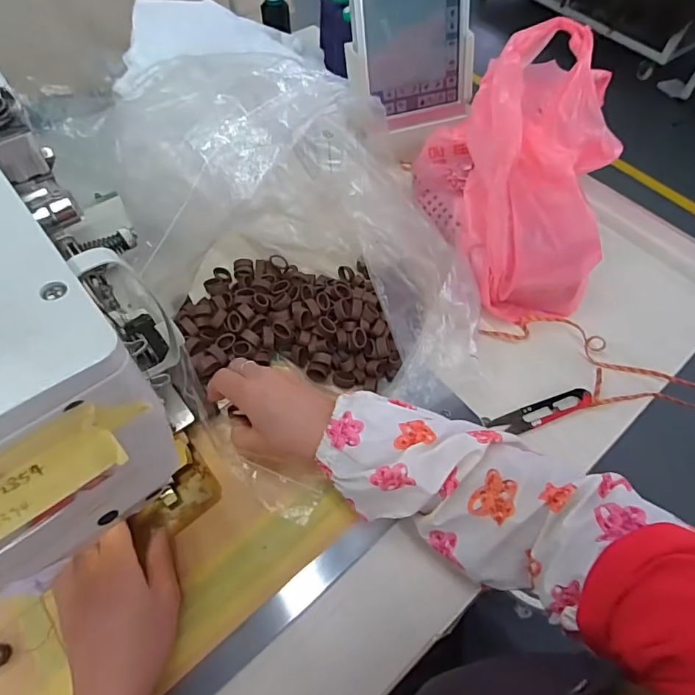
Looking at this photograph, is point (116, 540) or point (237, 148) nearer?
point (116, 540)

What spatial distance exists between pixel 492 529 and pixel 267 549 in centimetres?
17.3

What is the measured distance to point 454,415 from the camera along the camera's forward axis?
446mm

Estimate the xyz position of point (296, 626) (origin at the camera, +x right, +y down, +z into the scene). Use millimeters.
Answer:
(-38, 207, 359)

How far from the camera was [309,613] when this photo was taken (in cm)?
36.3

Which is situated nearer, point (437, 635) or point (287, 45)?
point (437, 635)

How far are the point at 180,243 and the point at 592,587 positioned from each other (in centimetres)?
39.6

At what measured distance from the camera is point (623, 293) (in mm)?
517

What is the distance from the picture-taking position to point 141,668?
301 mm

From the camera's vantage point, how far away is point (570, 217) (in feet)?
1.425

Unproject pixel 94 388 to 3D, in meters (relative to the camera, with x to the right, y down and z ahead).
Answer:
(-0.097, 0.016, 0.185)

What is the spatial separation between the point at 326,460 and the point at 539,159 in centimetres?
33.3

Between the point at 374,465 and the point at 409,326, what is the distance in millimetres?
170

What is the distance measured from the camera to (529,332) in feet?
1.623

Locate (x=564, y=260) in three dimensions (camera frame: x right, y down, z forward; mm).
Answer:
(210, -84, 451)

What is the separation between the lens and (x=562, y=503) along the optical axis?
1.022 ft

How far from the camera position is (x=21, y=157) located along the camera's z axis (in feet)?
1.126

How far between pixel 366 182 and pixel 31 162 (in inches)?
10.68

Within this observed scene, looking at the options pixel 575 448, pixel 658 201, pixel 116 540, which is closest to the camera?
pixel 116 540

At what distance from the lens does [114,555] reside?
32.7 centimetres

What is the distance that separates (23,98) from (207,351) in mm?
475

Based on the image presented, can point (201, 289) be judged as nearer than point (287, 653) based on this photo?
No

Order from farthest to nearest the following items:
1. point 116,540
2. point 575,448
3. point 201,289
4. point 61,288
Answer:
point 201,289
point 575,448
point 116,540
point 61,288
